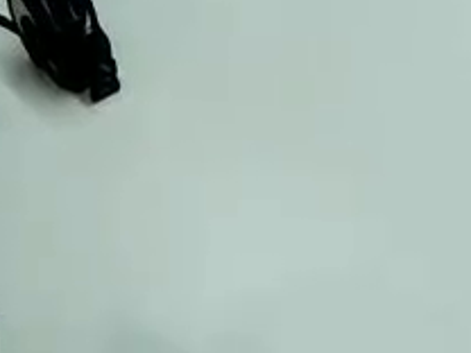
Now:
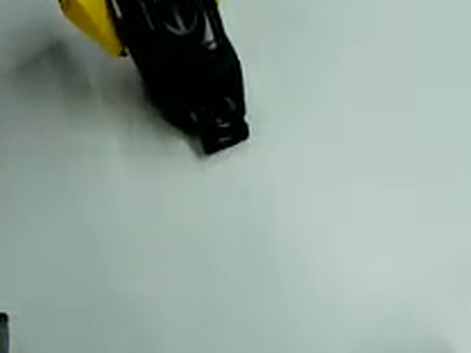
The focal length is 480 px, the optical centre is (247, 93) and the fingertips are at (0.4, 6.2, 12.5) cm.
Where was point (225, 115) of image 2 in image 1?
[104, 76]
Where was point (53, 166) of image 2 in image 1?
out of view
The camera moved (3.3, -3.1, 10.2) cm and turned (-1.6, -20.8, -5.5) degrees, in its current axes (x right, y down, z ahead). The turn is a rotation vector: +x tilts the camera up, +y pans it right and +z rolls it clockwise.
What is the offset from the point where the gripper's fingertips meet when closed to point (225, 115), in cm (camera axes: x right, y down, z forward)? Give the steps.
In image 1: (104, 76)
Lens distortion: too large to triangulate
Depth ≈ 22.7 cm
Right of the camera = (x - centre x) × depth / focal length = (225 - 247) × 22.7 / 480 = -1.0 cm
Down from the camera = (y - centre y) × depth / focal length = (115 - 93) × 22.7 / 480 = 1.0 cm
Offset = (right, down, depth) - fingertips = (-1.0, 1.0, 22.7) - (0.4, 6.2, 12.5) = (-1.4, -5.2, 10.2) cm
Between the fingers? no
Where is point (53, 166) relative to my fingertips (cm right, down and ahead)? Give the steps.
In image 1: out of view, so can't triangulate
Depth ≈ 24.1 cm
Right of the camera ≈ -10.4 cm
Down from the camera ≈ 3.9 cm
Offset = (right, down, depth) - fingertips = (-10.4, 3.9, 24.1) - (0.4, 6.2, 12.5) = (-10.8, -2.3, 11.6) cm
Between the fingers? no
